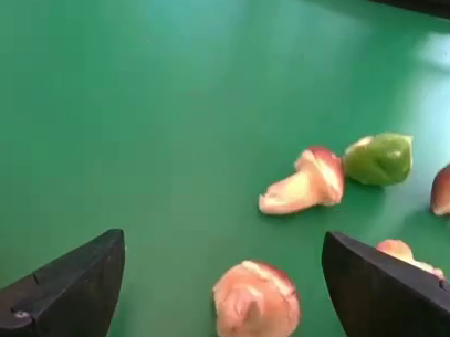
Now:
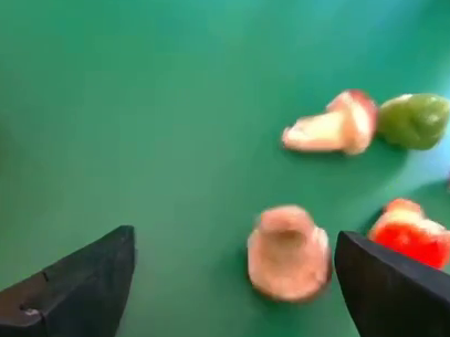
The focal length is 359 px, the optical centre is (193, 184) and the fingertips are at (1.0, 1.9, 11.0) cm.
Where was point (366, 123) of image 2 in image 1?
[333, 175]
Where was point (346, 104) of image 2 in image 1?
[310, 161]
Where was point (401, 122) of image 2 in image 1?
[368, 163]
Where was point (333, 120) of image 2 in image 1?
[302, 180]
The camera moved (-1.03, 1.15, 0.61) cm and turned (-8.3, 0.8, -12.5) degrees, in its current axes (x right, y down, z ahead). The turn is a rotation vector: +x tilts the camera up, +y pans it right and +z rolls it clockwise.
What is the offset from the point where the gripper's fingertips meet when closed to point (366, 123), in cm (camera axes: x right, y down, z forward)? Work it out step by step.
Same point in image 1: (333, 175)
Lens distortion: small
Corrected for the turn = (333, 175) rotated by (8.3, -0.8, 12.5) degrees = (333, 153)
Disparity in x = 333 - 366 = -33 px
Pixels from centre = 333 - 193 = 140 px
Depth = (focal length × move right - pixels from centre × move ahead) / disparity = (359 × (-1.03) - 140 × 0.61) / (-33) = (-369.77 - 85.4) / (-33) = -455.17 / (-33) = 13.8 cm
Right of the camera = (x - centre x) × depth / focal length = (366 - 193) × 13.8 / 359 = 6.7 cm
Down from the camera = (y - centre y) × depth / focal length = (123 - 184) × 13.8 / 359 = -2.3 cm
From the fingertips = (right, down, depth) - fingertips = (6.7, -2.3, 13.8) - (1.0, 1.9, 11.0) = (5.7, -4.2, 2.8) cm
Between the fingers? no
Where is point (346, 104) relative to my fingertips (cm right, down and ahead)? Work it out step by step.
Same point in image 1: (310, 161)
Lens distortion: small
Corrected for the turn = (310, 161) rotated by (8.3, -0.8, 12.5) degrees = (314, 134)
Disparity in x = 314 - 346 = -32 px
Pixels from centre = 314 - 193 = 121 px
Depth = (focal length × move right - pixels from centre × move ahead) / disparity = (359 × (-1.03) - 121 × 0.61) / (-32) = (-369.77 - 73.81) / (-32) = -443.58 / (-32) = 13.9 cm
Right of the camera = (x - centre x) × depth / focal length = (346 - 193) × 13.9 / 359 = 5.9 cm
Down from the camera = (y - centre y) × depth / focal length = (104 - 184) × 13.9 / 359 = -3.1 cm
From the fingertips = (right, down, depth) - fingertips = (5.9, -3.1, 13.9) - (1.0, 1.9, 11.0) = (4.9, -5.0, 2.9) cm
Between the fingers? no
